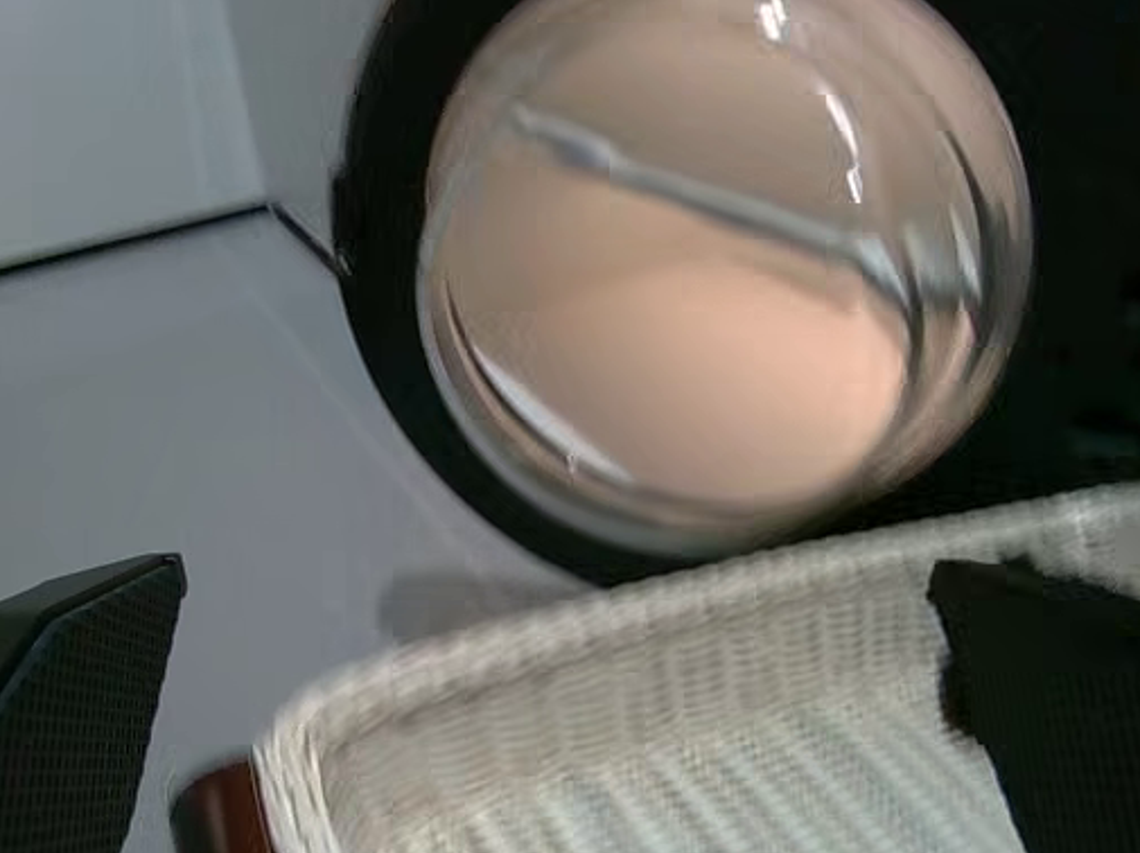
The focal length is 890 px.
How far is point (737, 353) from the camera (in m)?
0.41
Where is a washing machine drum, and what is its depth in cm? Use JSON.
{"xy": [682, 215], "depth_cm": 38.9}
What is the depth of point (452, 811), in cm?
28.5
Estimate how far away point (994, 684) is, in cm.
9.5
